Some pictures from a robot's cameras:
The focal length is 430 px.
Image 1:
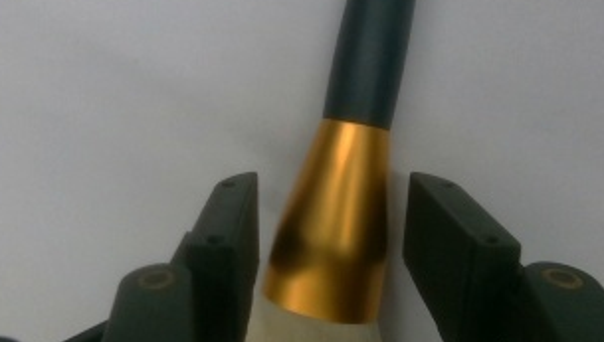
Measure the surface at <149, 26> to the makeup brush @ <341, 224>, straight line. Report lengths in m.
My estimate is 0.084 m.

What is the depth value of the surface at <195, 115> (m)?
I'd estimate 0.125 m.

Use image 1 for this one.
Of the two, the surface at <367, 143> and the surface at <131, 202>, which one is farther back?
The surface at <131, 202> is the more distant one.

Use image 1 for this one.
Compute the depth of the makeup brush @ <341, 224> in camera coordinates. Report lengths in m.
Around 0.085 m.

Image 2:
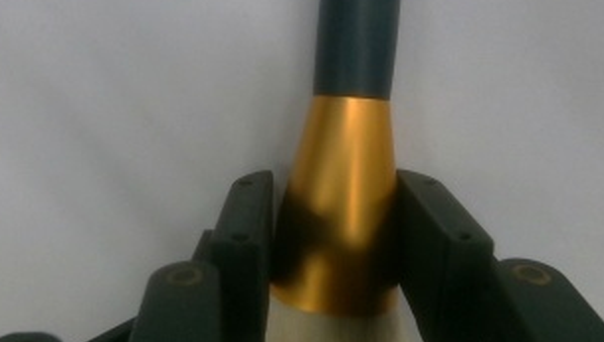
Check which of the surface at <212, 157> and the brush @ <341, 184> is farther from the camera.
The surface at <212, 157>.

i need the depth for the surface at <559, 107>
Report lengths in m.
It's about 0.111 m away.

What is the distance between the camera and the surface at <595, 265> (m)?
About 0.121 m from the camera.

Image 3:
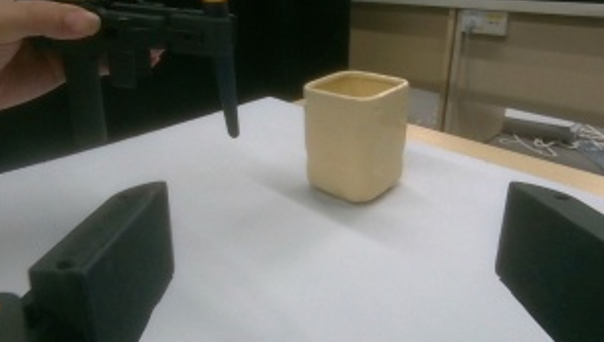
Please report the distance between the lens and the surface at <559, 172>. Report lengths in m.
About 0.510 m from the camera.

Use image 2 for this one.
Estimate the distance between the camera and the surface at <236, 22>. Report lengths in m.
Around 0.105 m.

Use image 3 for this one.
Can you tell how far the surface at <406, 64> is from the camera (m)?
Maybe 1.889 m.

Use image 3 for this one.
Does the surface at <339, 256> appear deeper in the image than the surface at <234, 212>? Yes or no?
no

